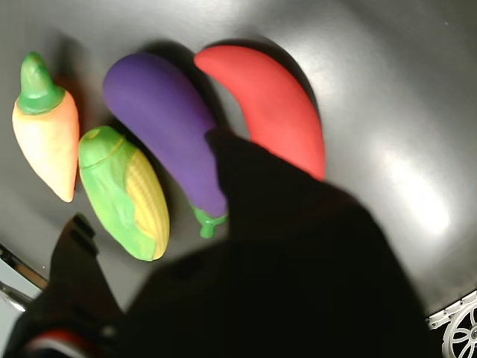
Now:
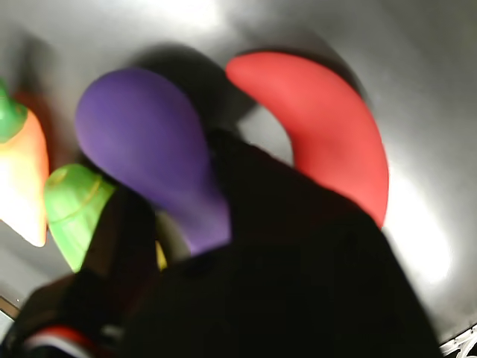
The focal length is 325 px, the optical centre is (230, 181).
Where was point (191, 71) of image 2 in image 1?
[178, 58]
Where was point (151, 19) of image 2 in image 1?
[149, 24]
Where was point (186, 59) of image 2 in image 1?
[174, 49]
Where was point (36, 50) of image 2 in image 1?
[70, 47]
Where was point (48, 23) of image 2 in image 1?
[79, 28]
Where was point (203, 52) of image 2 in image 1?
[184, 45]
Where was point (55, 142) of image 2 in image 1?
[85, 113]
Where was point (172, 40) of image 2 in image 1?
[163, 37]
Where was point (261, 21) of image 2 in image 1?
[220, 20]
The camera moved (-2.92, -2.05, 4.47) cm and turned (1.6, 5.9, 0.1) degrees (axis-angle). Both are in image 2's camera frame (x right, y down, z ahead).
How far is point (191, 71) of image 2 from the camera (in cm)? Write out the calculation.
In image 1: (178, 58)
Lens distortion: too large to triangulate
Estimated depth ≈ 10.9 cm
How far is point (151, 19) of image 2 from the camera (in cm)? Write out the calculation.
In image 1: (149, 24)
Lens distortion: too large to triangulate
Estimated depth ≈ 9.7 cm
